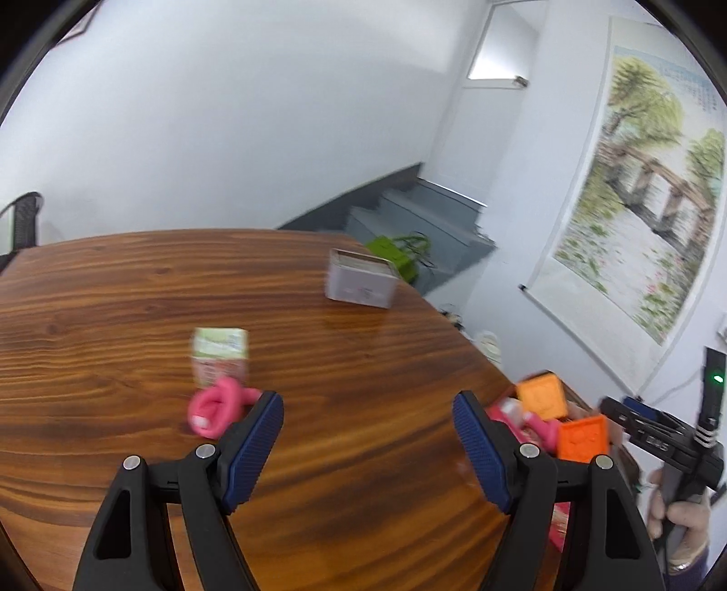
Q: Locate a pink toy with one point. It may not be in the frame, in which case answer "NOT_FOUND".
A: (x=216, y=409)
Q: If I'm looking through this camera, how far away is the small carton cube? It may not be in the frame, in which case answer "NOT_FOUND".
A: 23.0 cm
